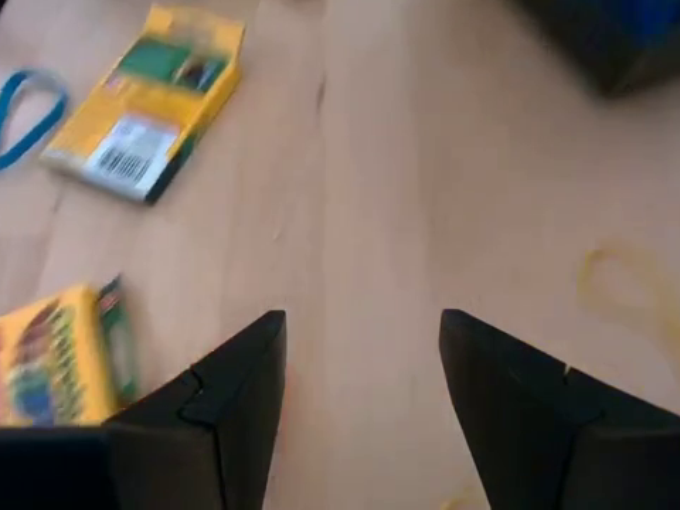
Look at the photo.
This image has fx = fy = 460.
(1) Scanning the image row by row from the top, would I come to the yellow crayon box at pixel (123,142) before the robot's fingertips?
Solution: Yes.
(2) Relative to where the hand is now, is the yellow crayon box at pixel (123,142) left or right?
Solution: Should be left.
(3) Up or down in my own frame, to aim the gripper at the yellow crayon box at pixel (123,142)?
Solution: The gripper should go up.
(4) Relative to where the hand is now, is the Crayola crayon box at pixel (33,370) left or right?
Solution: Should be left.
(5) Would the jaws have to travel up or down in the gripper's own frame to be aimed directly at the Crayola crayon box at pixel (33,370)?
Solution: Move down.
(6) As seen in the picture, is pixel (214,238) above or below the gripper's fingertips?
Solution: In the picture, pixel (214,238) is above the gripper's fingertips.
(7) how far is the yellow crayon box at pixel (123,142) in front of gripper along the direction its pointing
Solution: Approximately 0.149 m.
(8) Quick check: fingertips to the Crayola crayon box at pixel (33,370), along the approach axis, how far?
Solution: That'd be 0.065 m.
